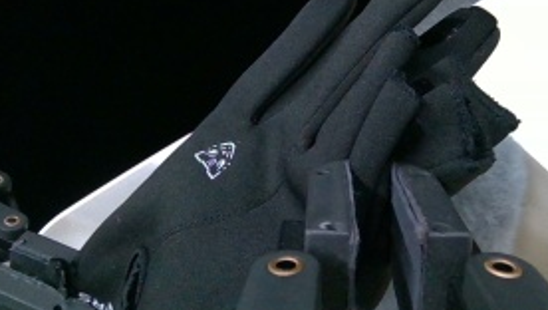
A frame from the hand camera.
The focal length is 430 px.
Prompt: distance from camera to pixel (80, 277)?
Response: approximately 164 millimeters

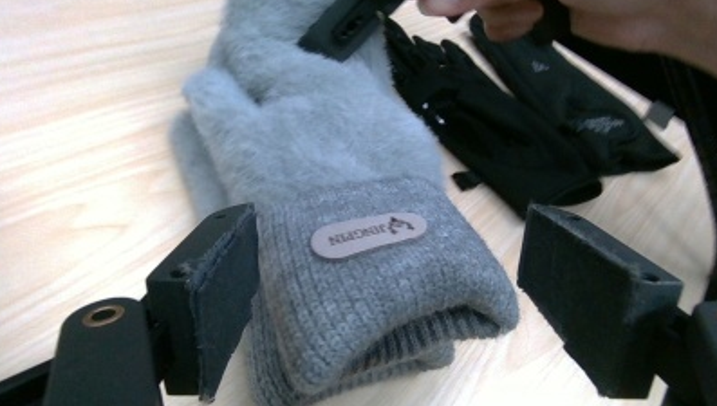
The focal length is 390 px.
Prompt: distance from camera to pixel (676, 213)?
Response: approximately 292 millimeters

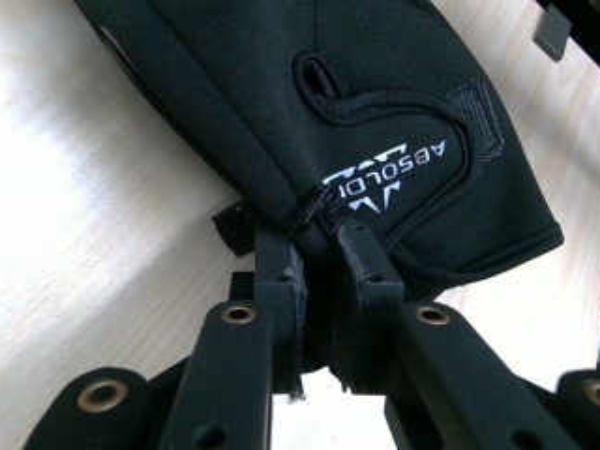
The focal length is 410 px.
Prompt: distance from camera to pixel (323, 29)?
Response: approximately 98 millimeters

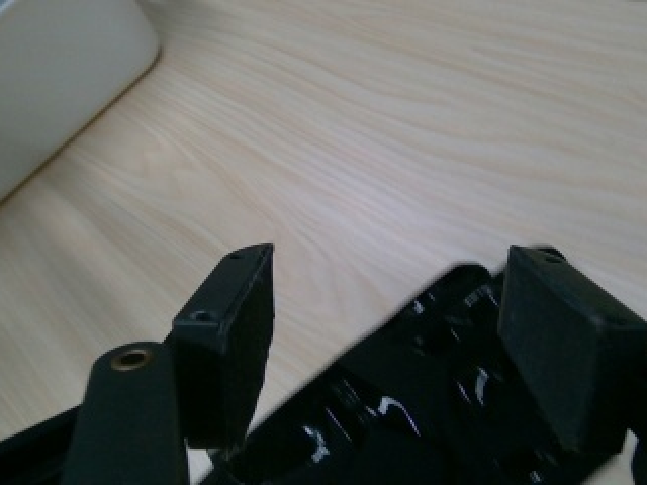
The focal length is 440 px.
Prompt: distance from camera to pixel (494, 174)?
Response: approximately 229 millimeters

